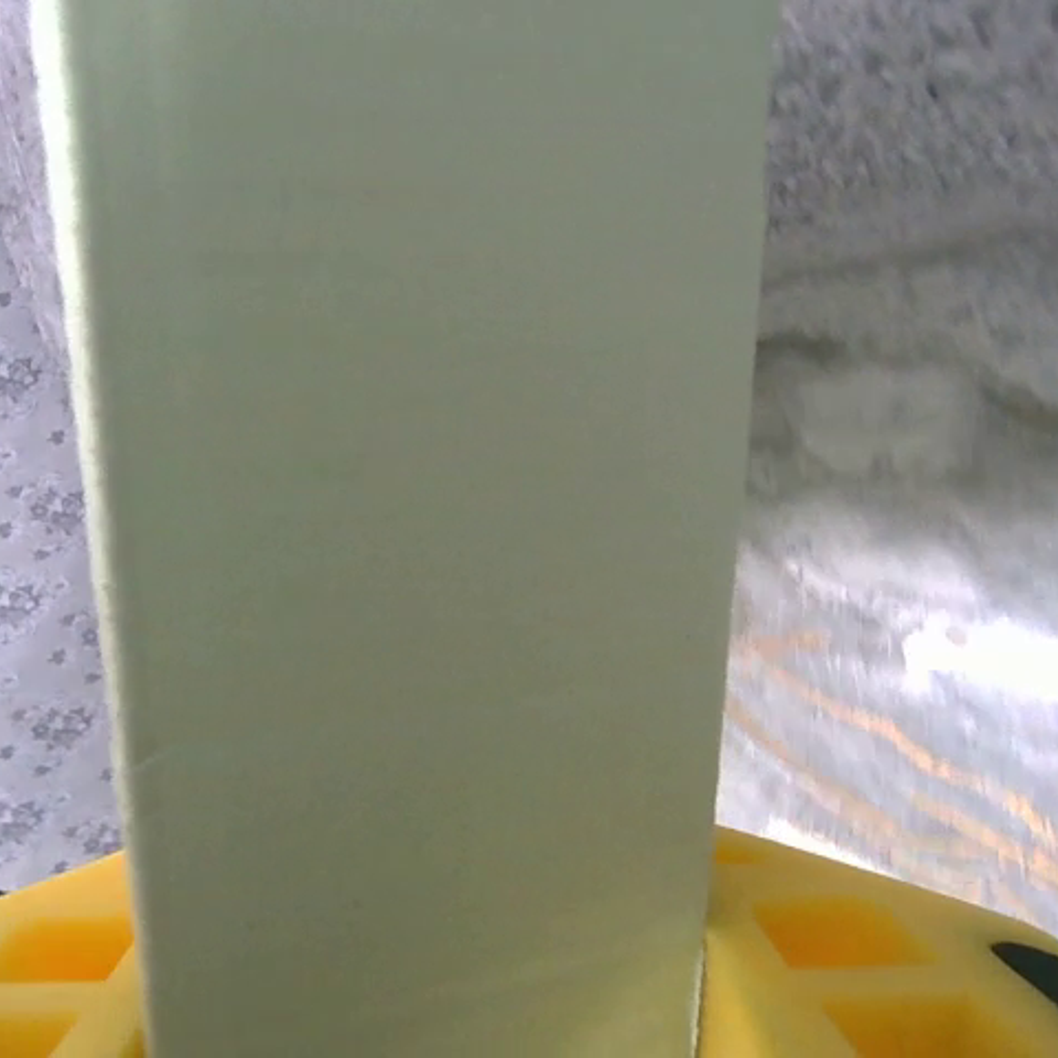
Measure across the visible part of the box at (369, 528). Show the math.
Real size ≈ 4.1 cm
Opposite edges: (91, 528), (737, 528)
Size in the image = 737 - 91 = 646 px
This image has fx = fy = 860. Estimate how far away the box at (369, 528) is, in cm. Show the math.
Distance = focal length · real size / size in the image = 860 · 4.1 / 646 = 5.5 cm
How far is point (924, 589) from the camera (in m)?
0.112
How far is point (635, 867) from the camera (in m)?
0.062
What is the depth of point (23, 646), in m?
0.706
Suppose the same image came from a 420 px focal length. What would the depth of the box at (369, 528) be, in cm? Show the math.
Distance = focal length · real size / size in the image = 420 · 4.1 / 646 = 2.7 cm
